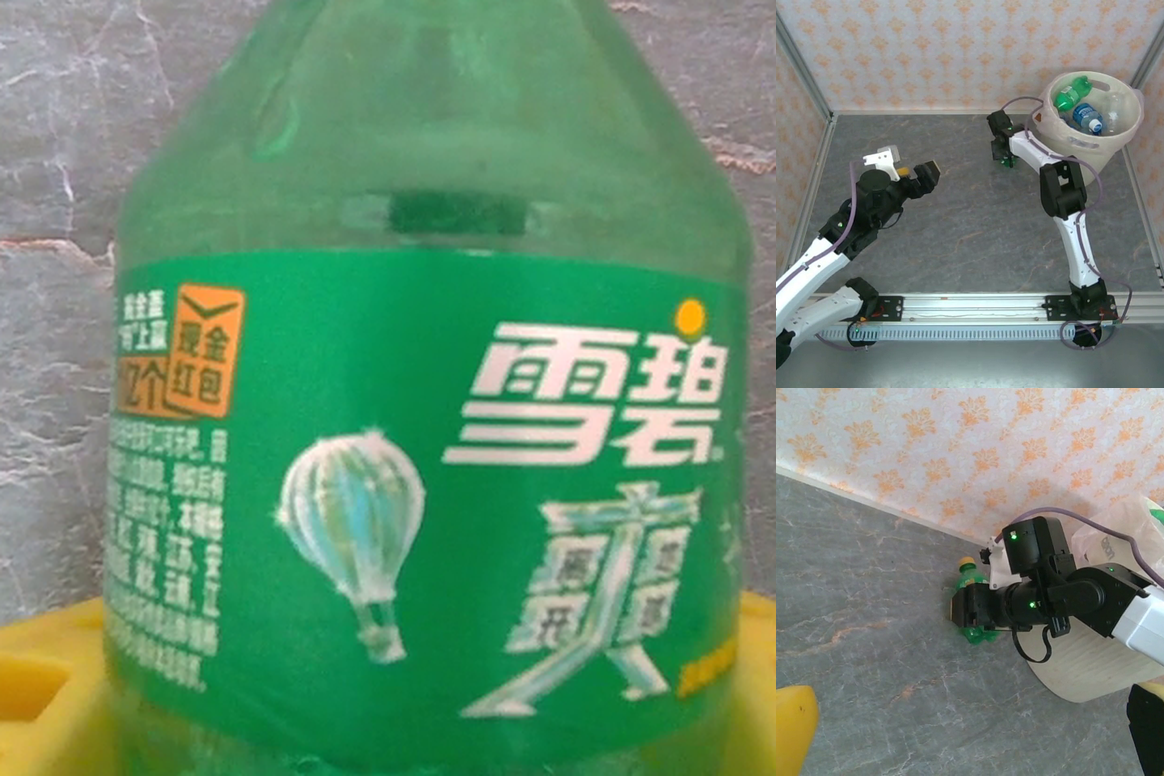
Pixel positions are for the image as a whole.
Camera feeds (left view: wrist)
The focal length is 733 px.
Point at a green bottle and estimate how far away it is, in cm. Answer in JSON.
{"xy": [433, 457], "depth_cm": 5.3}
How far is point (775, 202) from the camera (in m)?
0.119
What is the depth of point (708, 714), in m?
0.063
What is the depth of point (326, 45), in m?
0.064
